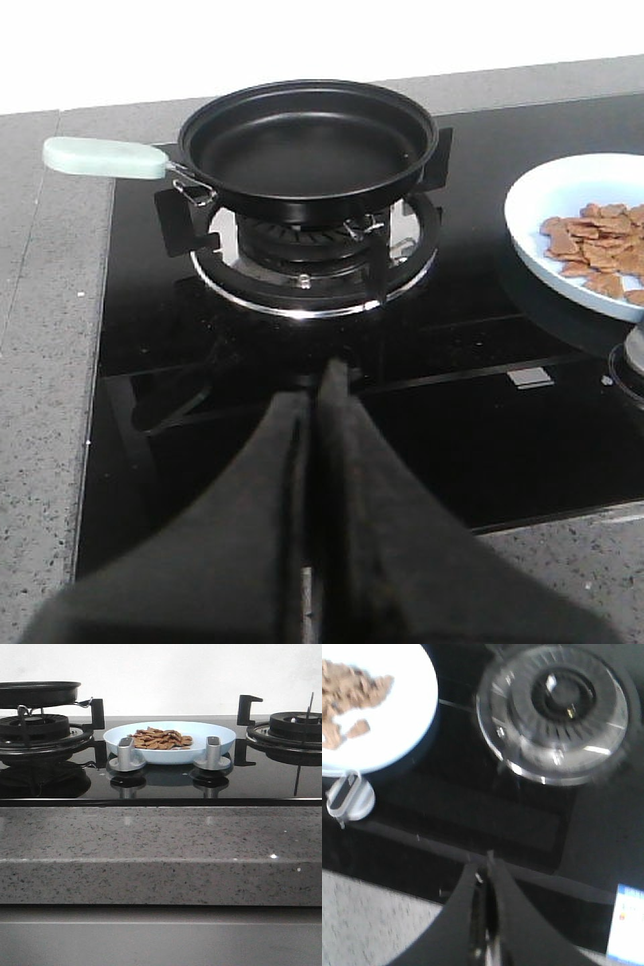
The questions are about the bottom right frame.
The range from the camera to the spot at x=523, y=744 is 0.35 meters.
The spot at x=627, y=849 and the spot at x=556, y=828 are 0.07 meters apart.
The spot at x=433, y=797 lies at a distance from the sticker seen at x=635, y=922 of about 0.23 meters.
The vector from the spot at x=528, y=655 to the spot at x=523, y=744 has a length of 0.10 meters.
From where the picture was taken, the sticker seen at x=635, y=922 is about 0.32 meters away.
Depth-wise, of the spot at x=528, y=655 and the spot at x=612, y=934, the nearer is the spot at x=612, y=934.
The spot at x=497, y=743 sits 0.35 meters from the camera.
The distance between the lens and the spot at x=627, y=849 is 0.34 meters.
